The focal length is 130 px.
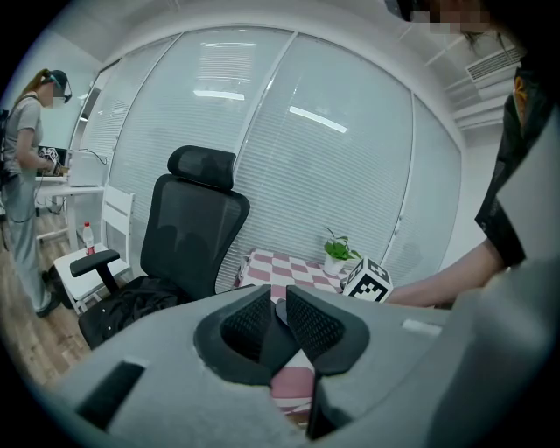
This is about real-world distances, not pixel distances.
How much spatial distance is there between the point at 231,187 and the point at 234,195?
41 millimetres

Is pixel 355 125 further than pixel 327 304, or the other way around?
pixel 355 125

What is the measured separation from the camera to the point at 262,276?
18.05 inches

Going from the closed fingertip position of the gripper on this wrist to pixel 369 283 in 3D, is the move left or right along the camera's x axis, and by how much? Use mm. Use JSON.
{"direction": "right", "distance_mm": 142}

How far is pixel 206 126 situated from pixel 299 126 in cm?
51.9

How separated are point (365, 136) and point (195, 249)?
1.12 meters

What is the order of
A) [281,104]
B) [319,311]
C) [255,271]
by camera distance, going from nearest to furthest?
[319,311] < [255,271] < [281,104]

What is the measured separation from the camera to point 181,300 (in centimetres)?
47.3

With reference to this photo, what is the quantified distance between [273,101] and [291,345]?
102.1 centimetres

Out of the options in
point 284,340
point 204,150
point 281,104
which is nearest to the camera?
point 284,340

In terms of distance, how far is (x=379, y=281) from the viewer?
0.18 meters

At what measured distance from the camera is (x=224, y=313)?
6.0 centimetres

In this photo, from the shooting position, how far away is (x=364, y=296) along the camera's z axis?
7.22 inches

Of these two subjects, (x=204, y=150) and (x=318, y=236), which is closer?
(x=204, y=150)

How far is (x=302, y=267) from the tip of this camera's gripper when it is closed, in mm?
558

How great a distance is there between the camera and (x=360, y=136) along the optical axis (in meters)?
0.65

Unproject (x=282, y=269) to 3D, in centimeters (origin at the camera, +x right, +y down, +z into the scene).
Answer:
(0.8, 20.3, 54.7)

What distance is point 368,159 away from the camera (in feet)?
2.21

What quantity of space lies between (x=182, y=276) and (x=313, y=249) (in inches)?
27.57

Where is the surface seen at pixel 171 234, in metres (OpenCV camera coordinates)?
(-0.506, 0.054, 0.515)

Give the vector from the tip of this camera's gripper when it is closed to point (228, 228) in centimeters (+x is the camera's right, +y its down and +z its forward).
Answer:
(-22.8, -2.7, 43.2)

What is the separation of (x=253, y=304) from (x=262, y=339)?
0.137ft

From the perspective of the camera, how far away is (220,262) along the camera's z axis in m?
0.53

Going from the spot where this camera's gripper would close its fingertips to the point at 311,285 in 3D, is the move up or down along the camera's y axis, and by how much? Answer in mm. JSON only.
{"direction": "down", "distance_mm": 197}

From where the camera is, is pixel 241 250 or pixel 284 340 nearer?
pixel 284 340

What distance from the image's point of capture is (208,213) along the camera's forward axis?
0.54m

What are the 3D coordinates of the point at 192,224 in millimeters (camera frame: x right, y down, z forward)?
(-392, 8, 531)
